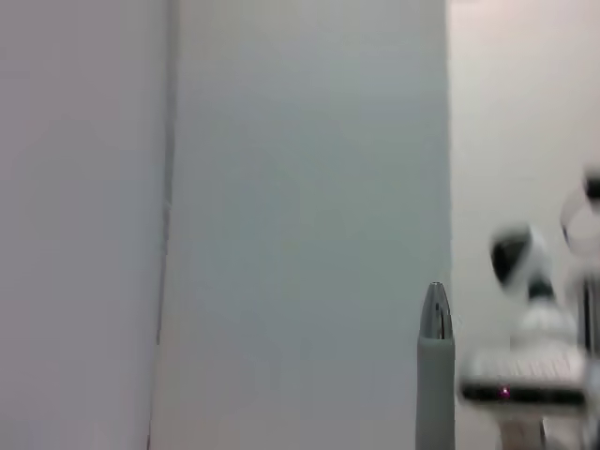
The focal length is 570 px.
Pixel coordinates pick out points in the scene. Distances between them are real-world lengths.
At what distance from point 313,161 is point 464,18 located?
2.18m

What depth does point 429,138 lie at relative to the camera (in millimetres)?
762

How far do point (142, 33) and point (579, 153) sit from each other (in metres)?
2.25

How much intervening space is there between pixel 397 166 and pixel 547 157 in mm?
2013

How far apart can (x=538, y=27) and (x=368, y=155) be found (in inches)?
86.75

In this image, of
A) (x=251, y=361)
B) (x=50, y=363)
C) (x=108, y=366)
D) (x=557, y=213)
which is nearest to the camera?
(x=50, y=363)

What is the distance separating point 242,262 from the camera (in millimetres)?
791

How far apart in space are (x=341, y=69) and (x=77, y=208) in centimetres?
39.9

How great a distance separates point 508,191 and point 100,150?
87.01 inches

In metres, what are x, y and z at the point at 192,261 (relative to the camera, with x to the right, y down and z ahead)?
(-0.142, 0.047, 0.803)

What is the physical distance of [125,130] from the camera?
71.7cm

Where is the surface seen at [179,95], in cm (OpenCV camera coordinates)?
(-16.5, -19.2, 83.1)

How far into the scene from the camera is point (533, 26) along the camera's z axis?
101.57 inches

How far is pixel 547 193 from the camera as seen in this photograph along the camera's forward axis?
2.51 metres

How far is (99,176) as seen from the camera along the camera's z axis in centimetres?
65.8

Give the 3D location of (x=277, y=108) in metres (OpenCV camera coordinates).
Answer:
(-0.023, -0.168, 0.803)

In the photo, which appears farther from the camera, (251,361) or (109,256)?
(251,361)

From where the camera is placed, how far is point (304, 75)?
801 millimetres

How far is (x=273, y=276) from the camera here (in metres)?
0.78

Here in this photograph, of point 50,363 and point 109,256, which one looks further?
point 109,256

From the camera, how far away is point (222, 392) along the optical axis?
77.9cm

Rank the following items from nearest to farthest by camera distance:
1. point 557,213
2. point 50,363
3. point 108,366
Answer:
point 50,363, point 108,366, point 557,213

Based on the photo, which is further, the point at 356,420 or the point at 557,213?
the point at 557,213
